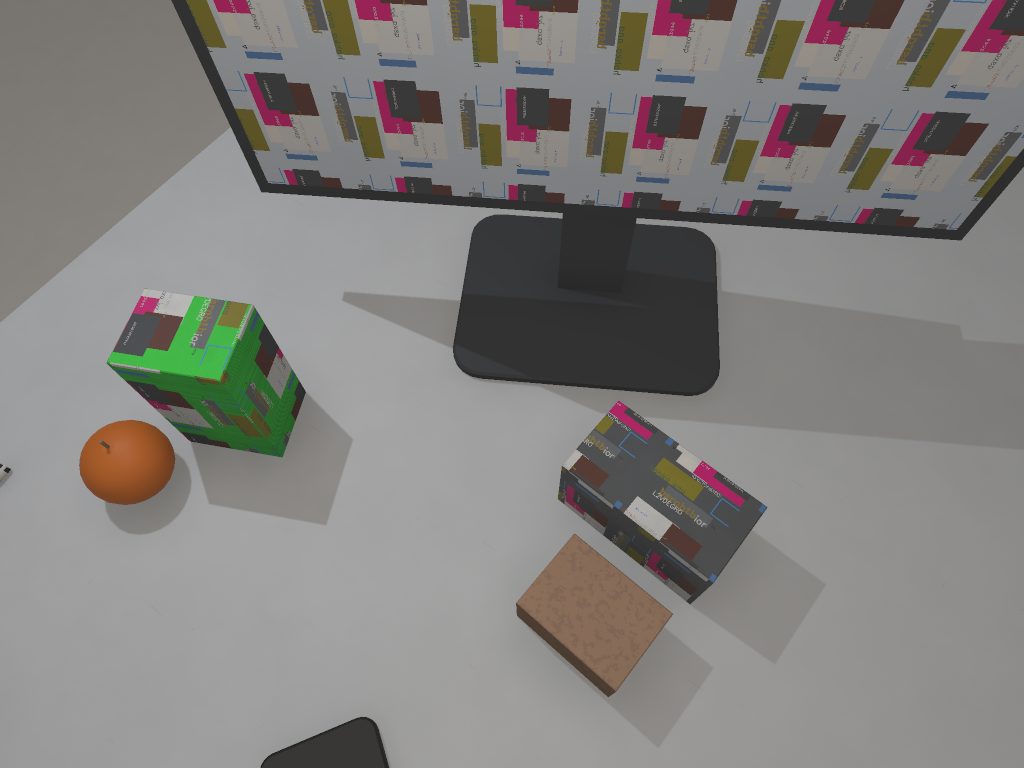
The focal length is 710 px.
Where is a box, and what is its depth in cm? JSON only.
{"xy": [657, 501], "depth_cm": 46.0}
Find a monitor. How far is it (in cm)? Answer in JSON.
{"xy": [623, 145], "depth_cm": 45.2}
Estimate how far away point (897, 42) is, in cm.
37.1
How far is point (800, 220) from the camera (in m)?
0.50
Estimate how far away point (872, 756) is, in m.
0.45
